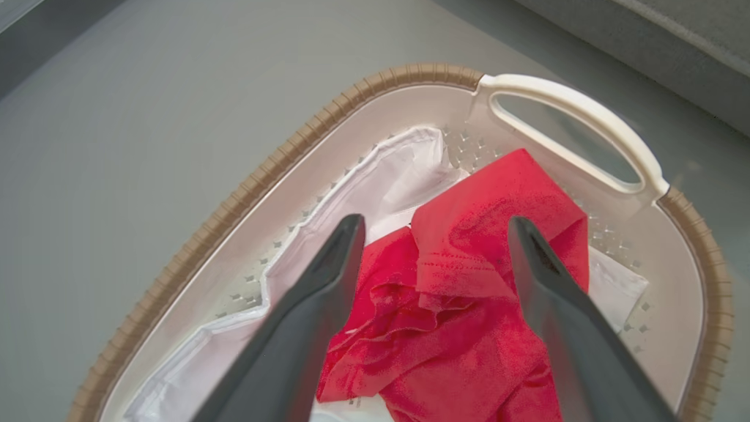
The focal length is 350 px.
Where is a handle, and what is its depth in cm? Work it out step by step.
Position in the image: (531, 88)
Opposite edges: (489, 75), (669, 185)
Apparent span = √((669 - 489)² + (185 - 75)²) = 211 px
Real span ≈ 11.5 cm
Depth = focal length · real span / apparent span = 350 · 11.5 / 211 = 19.1 cm
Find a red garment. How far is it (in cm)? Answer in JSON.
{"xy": [436, 348], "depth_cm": 21.4}
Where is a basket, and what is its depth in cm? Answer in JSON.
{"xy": [648, 228], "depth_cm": 20.3}
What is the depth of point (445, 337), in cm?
21.5
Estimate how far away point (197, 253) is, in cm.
17.0
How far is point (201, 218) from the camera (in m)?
0.323
